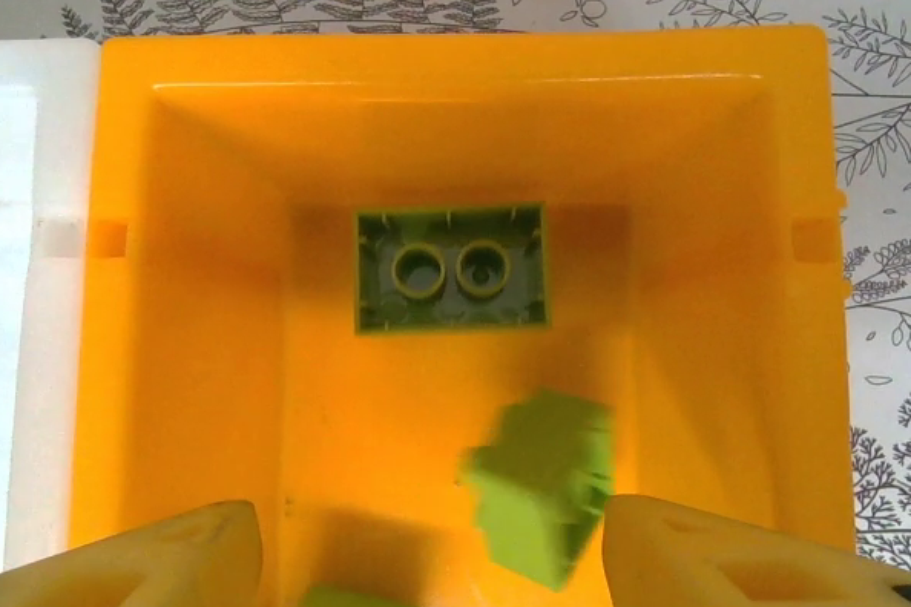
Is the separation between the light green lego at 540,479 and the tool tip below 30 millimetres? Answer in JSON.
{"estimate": false}

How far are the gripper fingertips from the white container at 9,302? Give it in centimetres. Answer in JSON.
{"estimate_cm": 15.7}

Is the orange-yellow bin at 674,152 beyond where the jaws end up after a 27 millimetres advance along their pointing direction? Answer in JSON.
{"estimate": true}

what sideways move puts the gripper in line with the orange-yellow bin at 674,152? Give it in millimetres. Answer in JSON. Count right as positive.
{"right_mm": 51}

